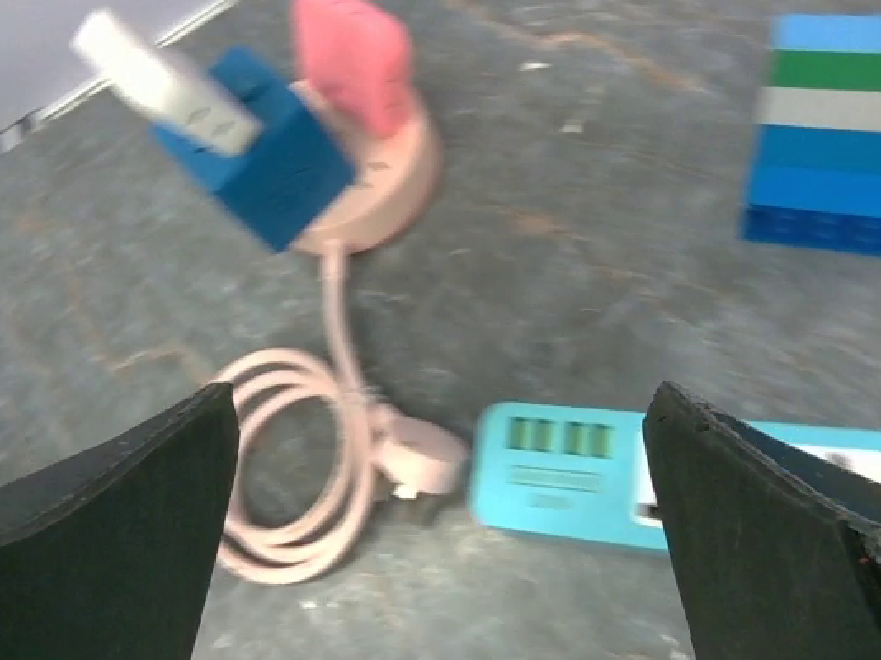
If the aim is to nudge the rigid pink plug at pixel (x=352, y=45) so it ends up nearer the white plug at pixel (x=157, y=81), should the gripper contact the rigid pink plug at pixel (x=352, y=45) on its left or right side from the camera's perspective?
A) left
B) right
B
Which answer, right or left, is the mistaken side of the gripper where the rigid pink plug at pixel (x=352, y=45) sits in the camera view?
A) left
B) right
B
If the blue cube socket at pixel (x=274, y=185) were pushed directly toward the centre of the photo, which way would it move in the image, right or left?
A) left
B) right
B
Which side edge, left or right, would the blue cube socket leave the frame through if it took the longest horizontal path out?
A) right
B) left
A
